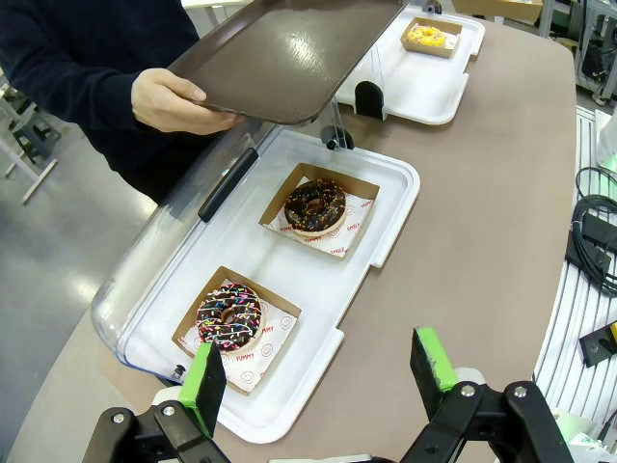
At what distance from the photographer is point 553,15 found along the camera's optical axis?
161.6 cm

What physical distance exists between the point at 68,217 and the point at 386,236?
2390 mm

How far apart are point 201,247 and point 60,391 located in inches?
65.16

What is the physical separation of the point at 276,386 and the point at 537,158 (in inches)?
22.17

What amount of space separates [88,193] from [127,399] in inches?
85.58

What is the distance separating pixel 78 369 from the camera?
4.727 feet

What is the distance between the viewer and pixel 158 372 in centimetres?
42.7

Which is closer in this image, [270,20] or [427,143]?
[270,20]

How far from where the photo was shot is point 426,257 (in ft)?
1.55

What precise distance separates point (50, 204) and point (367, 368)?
275.0cm

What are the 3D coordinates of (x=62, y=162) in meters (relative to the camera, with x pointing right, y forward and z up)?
(-2.107, 2.416, 0.630)

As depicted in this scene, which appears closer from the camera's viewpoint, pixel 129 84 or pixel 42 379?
pixel 129 84

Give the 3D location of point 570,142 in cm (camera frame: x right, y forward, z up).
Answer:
(50.1, 51.8, 18.0)

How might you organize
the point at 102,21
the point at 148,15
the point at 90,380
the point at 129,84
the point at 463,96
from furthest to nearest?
the point at 90,380 → the point at 463,96 → the point at 148,15 → the point at 102,21 → the point at 129,84

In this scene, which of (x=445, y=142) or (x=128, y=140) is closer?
(x=445, y=142)

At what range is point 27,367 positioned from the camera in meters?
1.52

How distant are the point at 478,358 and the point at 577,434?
0.29 metres

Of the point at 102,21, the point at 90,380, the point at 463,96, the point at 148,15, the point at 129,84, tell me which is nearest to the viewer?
the point at 129,84

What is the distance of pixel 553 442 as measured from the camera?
65mm

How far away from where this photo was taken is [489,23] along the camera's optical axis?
2.436 ft

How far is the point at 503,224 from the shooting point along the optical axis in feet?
1.55

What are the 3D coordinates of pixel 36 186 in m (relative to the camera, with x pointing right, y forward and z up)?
(-2.343, 2.330, 0.426)

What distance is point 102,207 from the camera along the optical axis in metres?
2.00
